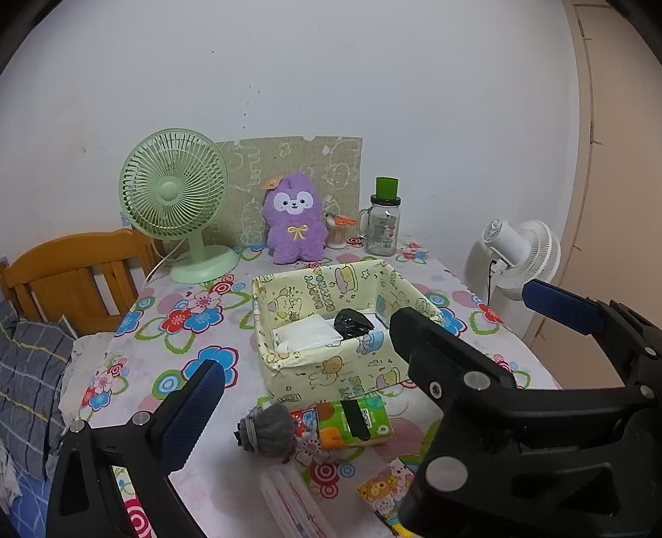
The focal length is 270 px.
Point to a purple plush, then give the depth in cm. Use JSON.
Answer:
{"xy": [293, 218], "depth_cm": 58.5}

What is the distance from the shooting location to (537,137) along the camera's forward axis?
0.72 metres

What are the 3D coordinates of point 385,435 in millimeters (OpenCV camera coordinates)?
(54, 162, 219)

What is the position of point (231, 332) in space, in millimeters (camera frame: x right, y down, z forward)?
(-158, 99, 390)

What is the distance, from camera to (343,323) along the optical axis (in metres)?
0.34

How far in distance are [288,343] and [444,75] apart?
32.60 inches

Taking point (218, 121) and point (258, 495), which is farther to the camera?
point (218, 121)

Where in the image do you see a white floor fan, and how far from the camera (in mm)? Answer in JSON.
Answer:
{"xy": [520, 253], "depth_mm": 683}

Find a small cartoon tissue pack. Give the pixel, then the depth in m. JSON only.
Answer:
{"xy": [384, 495], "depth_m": 0.160}

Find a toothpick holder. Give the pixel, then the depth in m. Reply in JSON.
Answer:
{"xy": [336, 231], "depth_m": 0.656}

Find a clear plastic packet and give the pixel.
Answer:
(296,506)

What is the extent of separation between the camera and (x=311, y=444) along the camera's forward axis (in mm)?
232

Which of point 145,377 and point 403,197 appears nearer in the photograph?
point 145,377

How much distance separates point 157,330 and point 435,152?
826 mm

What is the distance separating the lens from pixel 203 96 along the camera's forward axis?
0.50 metres

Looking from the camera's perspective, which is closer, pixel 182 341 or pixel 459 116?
pixel 182 341

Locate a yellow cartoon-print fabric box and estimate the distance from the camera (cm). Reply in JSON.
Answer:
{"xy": [330, 365], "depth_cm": 23.3}

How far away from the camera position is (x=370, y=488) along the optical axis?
0.552 ft

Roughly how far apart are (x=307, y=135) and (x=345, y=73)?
20.3 centimetres

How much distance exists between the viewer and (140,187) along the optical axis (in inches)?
14.64

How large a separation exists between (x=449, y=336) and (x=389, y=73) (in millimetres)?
754

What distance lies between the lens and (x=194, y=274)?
1.727 ft

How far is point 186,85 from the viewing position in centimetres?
47.2
